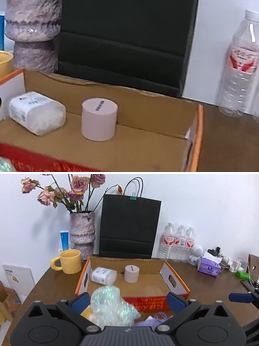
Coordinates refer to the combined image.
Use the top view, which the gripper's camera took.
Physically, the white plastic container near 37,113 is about 98 mm in length.
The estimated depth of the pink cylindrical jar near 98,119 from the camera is 469 mm.
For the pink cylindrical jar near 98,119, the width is 54 mm.
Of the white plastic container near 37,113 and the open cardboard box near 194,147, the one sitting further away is the white plastic container.
